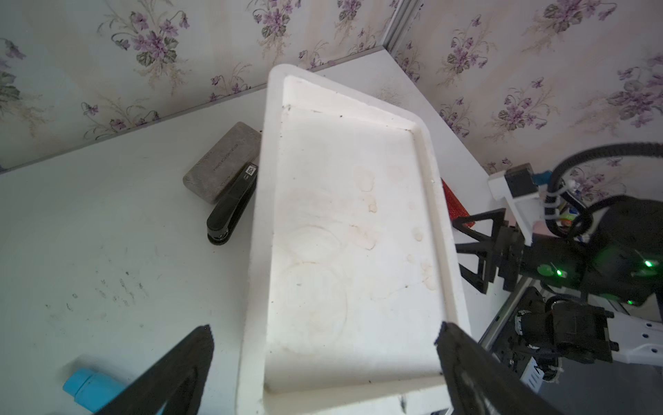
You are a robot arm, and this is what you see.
- Which sits closer to the camera, the spot at 448,16 or the spot at 480,393, in this frame?
- The spot at 480,393
- Which sits closer to the camera, the spot at 138,264 or the spot at 555,258, in this frame?
- The spot at 555,258
- Which sits closer to the camera, the spot at 430,243 or the spot at 303,306, in this frame?
- The spot at 303,306
- Does the spot at 214,121 lie beyond 80 centimetres of the camera? Answer yes or no.
- No
- How long would a straight line from the spot at 430,243 to the spot at 448,16 be? Measure in centimeters. No need to be exact. Write numbers in words.
- Seventy centimetres
